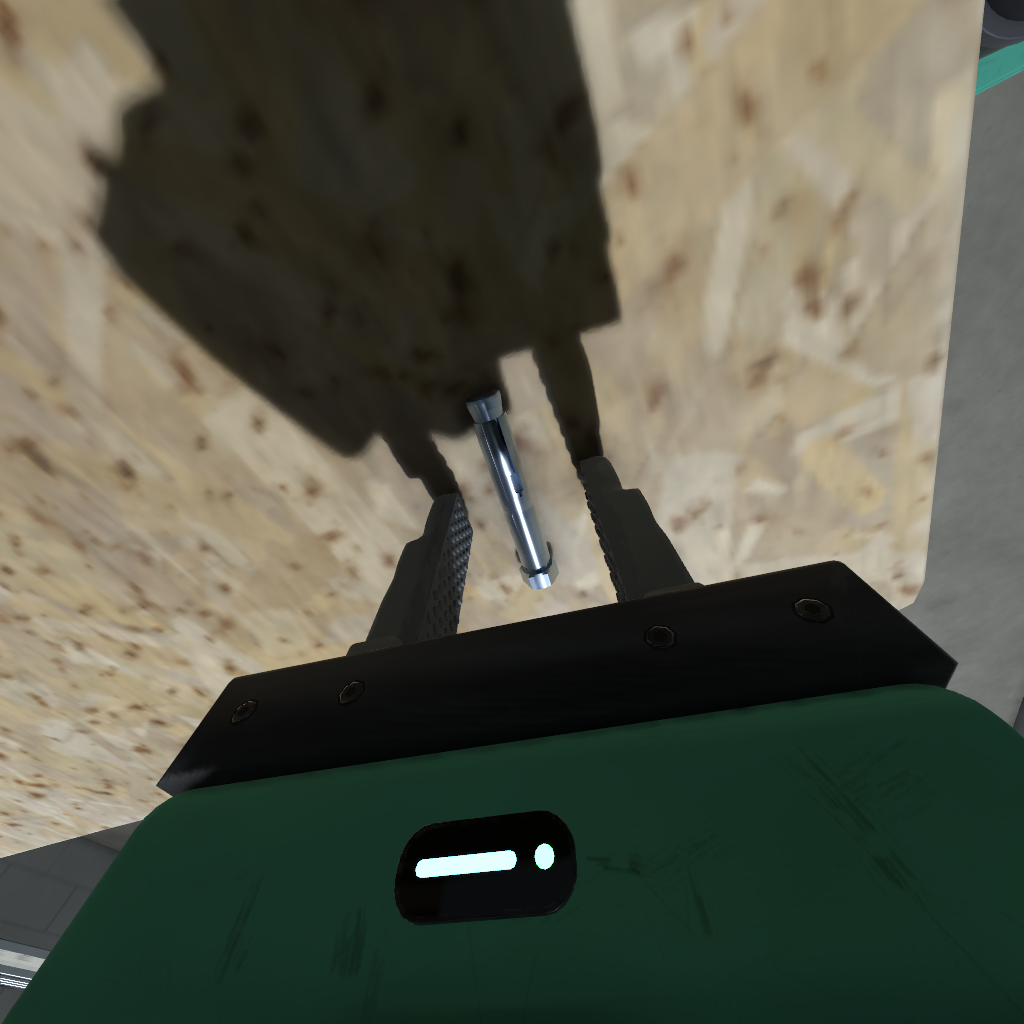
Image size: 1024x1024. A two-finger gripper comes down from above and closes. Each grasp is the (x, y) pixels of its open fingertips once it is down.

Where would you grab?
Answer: [[473, 502], [559, 482]]

